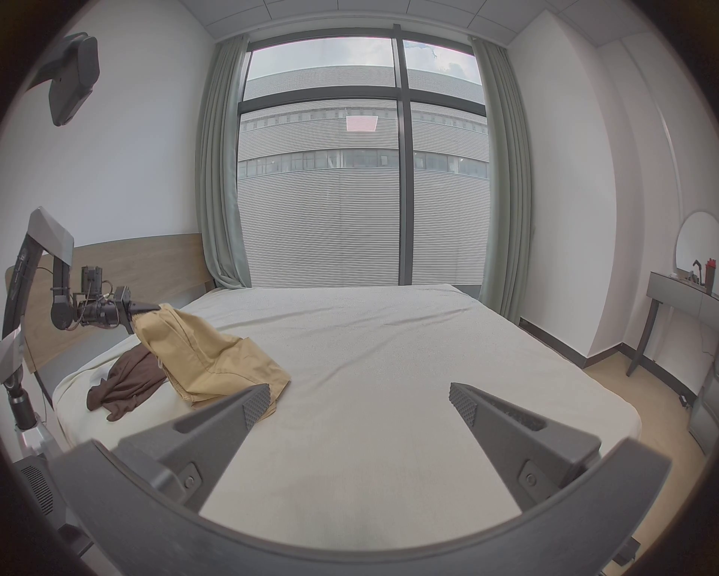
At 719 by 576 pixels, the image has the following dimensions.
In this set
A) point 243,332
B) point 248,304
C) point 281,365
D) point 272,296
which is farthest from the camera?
point 272,296

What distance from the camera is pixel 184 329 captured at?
391 millimetres

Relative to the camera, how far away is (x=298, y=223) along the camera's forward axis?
58.09 inches

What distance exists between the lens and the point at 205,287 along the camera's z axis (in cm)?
131.3

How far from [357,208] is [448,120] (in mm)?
1120

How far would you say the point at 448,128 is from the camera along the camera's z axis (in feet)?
4.050

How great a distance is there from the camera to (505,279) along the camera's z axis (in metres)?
1.397

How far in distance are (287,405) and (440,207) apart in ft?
5.173

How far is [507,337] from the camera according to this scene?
670 mm

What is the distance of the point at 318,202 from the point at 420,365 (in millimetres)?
1374

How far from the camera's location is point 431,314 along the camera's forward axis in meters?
0.931

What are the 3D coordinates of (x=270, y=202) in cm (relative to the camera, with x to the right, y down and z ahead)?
(-71.3, -69.3, 140.9)

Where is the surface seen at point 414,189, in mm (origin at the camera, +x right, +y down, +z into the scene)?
(429, -758, 1361)

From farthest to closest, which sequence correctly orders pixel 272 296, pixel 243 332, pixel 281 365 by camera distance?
pixel 272 296
pixel 243 332
pixel 281 365

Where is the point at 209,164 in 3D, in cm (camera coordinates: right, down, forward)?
(-116.3, -96.3, 111.0)

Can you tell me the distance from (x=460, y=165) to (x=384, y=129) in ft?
2.276

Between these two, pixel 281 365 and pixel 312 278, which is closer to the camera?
pixel 281 365

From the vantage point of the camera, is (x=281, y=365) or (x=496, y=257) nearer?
(x=281, y=365)

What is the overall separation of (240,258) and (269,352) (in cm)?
110.6

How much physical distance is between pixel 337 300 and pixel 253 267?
0.878 m

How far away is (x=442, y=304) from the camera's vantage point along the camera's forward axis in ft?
3.465

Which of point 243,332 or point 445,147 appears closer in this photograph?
point 243,332

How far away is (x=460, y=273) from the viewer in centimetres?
151.8
